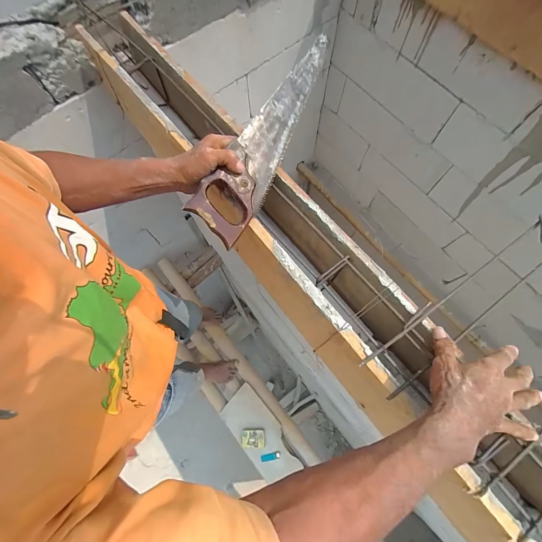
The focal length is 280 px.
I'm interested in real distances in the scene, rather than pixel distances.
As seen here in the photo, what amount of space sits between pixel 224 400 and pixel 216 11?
1386 mm

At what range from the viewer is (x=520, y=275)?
1.131 m

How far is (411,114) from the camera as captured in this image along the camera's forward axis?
115.4 centimetres

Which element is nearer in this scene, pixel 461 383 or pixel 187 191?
pixel 461 383

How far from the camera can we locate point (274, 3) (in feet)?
2.854

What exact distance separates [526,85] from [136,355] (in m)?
1.196

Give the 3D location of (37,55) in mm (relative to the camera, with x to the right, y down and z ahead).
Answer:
(-513, -473, 620)

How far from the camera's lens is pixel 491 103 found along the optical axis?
0.916 m

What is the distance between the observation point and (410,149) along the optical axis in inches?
48.78

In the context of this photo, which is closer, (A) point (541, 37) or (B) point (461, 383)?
(B) point (461, 383)

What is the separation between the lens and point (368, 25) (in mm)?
1110

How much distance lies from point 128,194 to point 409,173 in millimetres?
1296

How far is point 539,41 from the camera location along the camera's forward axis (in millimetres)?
739

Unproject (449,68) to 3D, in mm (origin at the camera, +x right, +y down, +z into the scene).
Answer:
(599, -680, 949)

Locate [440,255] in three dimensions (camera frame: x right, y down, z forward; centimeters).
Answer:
(90.8, -8.2, 151.7)

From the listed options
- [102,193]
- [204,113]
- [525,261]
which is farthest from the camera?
[525,261]

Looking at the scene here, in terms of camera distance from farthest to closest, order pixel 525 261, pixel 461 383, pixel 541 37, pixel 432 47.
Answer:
pixel 525 261, pixel 432 47, pixel 541 37, pixel 461 383

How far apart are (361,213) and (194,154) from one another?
1574mm

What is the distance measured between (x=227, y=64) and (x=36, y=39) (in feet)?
1.629

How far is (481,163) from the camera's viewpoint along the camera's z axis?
105.0 centimetres

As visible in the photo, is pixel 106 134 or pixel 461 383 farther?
pixel 106 134

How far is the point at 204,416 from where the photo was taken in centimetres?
122.8

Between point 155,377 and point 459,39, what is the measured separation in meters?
1.228
